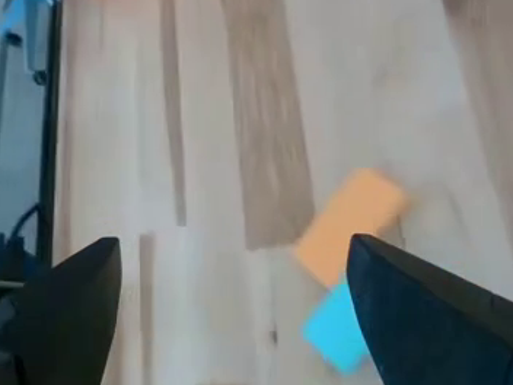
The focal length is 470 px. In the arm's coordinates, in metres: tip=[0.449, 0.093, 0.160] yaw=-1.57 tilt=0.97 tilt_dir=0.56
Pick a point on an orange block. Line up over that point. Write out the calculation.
Orange block: pixel (350, 223)
Going straight down, the gripper lands at: (418, 321)
Error right in the picture: about -0.020 m
Error up in the picture: about 0.048 m
Picture right, in the arm's axes = (cos(yaw), sin(yaw)) = (cos(-1.57), sin(-1.57)) = (0.001, -1.000)
Picture up, in the arm's axes = (-sin(yaw), cos(yaw)) = (1.000, 0.001)
Move = error right * picture right + error up * picture up = -0.020 * (0.001, -1.000) + 0.048 * (1.000, 0.001) = (0.048, 0.020) m
Target = tip + move = (0.449, 0.093) + (0.048, 0.020) = (0.497, 0.113) m
Length of the move = sqrt(0.048^2 + 0.020^2) = 0.052 m
Lined up before the move (within 0.02 m)? 0.052 >= 0.02, so no
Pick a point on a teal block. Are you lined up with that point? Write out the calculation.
Teal block: pixel (338, 327)
Going straight down, the gripper lands at: (418, 321)
Error right in the picture: about -0.034 m
Error up in the picture: about -0.001 m
Picture right, in the arm's axes = (cos(yaw), sin(yaw)) = (cos(-1.57), sin(-1.57)) = (0.001, -1.000)
Picture up, in the arm's axes = (-sin(yaw), cos(yaw)) = (1.000, 0.001)
Move = error right * picture right + error up * picture up = -0.034 * (0.001, -1.000) + (-0.001) * (1.000, 0.001) = (-0.001, 0.034) m
Target = tip + move = (0.449, 0.093) + (-0.001, 0.034) = (0.448, 0.127) m
Length of the move = sqrt((-0.001)^2 + 0.034^2) = 0.034 m
Lined up (within 0.02 m)? 0.034 >= 0.02, so no
